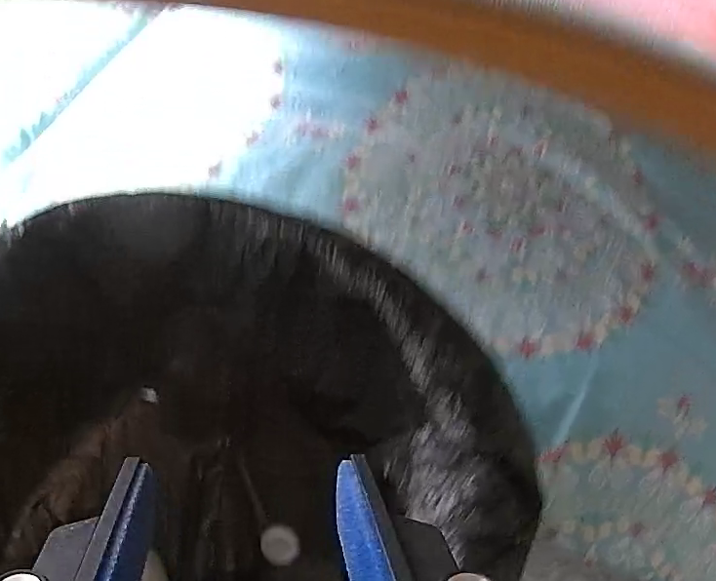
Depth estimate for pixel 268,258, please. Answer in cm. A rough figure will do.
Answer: 20
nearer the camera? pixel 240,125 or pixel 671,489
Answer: pixel 671,489
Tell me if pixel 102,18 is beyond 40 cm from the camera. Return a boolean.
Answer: true
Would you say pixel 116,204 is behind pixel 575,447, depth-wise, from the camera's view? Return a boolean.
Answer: false
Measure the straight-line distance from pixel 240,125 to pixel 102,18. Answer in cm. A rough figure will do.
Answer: 28
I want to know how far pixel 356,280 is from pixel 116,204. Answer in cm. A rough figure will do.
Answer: 9
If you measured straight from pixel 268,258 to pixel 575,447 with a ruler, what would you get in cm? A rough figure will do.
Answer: 21
